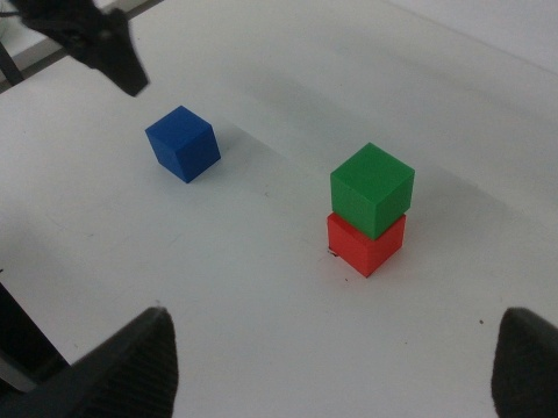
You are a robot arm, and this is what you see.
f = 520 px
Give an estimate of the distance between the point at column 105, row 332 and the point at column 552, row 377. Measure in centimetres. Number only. 43.8
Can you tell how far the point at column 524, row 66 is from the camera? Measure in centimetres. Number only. 65.1
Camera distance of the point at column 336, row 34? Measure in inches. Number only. 28.4
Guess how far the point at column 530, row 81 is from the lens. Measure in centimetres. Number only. 63.3
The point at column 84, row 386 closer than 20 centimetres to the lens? Yep.
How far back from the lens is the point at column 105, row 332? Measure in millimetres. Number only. 472
